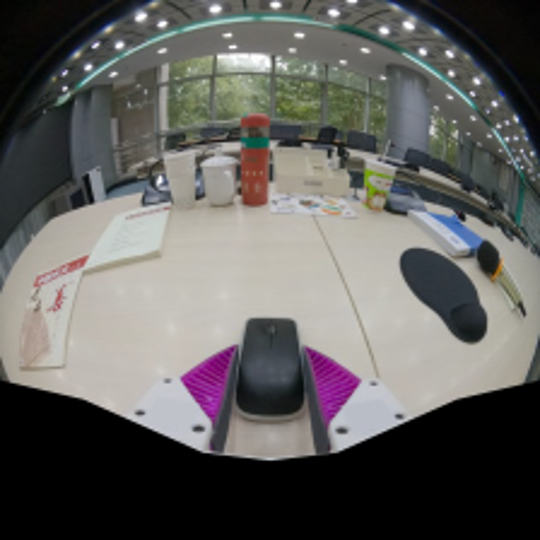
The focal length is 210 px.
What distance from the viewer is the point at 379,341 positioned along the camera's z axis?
20.9cm

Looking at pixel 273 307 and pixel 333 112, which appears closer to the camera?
pixel 273 307

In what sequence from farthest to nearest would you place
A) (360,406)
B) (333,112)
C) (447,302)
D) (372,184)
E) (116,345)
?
(333,112), (372,184), (447,302), (116,345), (360,406)

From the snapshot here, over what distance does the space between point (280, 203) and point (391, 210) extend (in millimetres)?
319

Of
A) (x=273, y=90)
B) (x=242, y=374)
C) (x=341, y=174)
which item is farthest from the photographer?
(x=273, y=90)

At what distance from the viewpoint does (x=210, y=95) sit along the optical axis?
3437mm

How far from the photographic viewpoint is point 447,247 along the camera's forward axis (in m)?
0.369

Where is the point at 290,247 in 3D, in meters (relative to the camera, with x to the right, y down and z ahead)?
(0.034, -0.037, 0.354)

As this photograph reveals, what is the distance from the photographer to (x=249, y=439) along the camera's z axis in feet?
0.427

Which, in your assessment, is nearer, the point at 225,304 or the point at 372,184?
the point at 225,304

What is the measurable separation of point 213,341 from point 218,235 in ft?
0.741

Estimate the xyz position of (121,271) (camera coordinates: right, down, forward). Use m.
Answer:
(-0.252, 0.003, 0.293)

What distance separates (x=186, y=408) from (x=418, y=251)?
17.89 inches

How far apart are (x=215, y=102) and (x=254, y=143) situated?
196.59 inches

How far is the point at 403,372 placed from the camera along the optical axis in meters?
0.173

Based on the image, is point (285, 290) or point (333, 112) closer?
point (285, 290)

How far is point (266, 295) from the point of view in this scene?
10.49 inches

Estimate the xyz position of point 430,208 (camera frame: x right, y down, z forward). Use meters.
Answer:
(0.640, -0.243, 0.632)

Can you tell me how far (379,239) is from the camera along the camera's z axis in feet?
1.279

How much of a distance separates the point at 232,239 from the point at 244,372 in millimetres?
270

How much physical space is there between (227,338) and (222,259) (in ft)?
0.476

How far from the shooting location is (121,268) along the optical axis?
29.8 centimetres

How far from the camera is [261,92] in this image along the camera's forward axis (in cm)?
358.6
